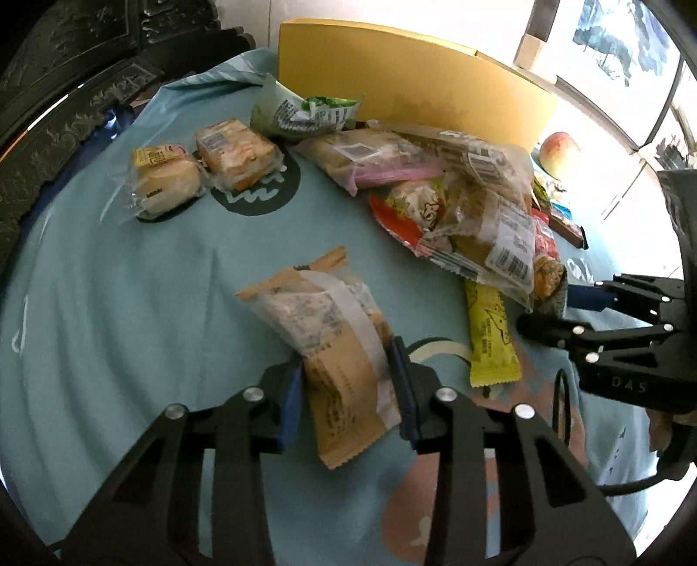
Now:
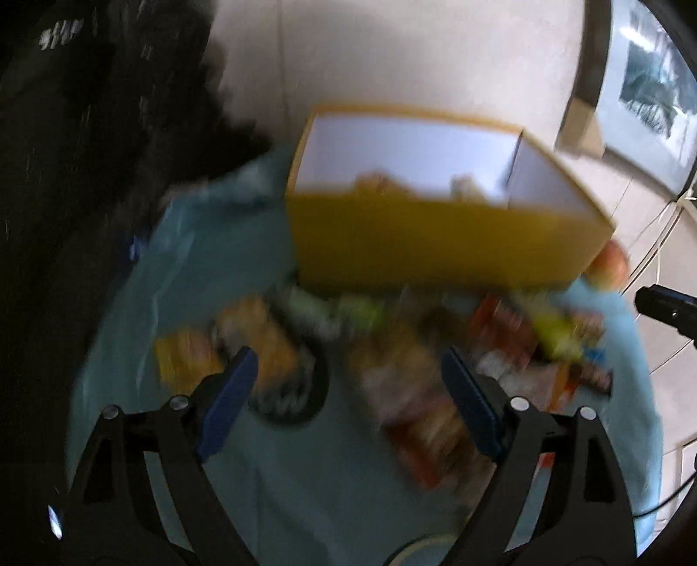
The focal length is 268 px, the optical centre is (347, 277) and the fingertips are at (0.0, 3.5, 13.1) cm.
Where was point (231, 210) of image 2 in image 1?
[216, 90]
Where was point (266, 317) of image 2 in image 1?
[244, 127]
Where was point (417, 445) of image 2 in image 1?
[397, 205]
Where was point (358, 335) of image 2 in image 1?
[332, 121]
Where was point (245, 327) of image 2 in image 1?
[223, 131]
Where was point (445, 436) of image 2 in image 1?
[427, 194]
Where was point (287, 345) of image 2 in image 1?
[262, 143]
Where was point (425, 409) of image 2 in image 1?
[402, 173]
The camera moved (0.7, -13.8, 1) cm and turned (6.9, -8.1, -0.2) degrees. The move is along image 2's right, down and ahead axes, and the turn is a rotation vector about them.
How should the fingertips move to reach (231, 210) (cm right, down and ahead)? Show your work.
Same point in image 1: (216, 90)
Lens distortion: too large to triangulate
Depth ≈ 31.6 cm
Right of the camera ≈ -15.0 cm
Down from the camera ≈ -8.7 cm
Offset = (right, down, depth) - fingertips = (-15.0, -8.7, 31.6) - (0.0, 3.5, 13.1) = (-15.0, -12.2, 18.5) cm
Would closing now pinch that exact spot? no
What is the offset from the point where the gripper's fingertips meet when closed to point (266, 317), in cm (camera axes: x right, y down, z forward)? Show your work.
Same point in image 1: (244, 127)
Lens distortion: too large to triangulate
Depth ≈ 20.7 cm
Right of the camera ≈ -6.5 cm
Down from the camera ≈ 3.2 cm
Offset = (right, down, depth) - fingertips = (-6.5, 3.2, 20.7) - (0.0, 3.5, 13.1) = (-6.5, -0.3, 7.6) cm
Would closing now pinch that exact spot? no
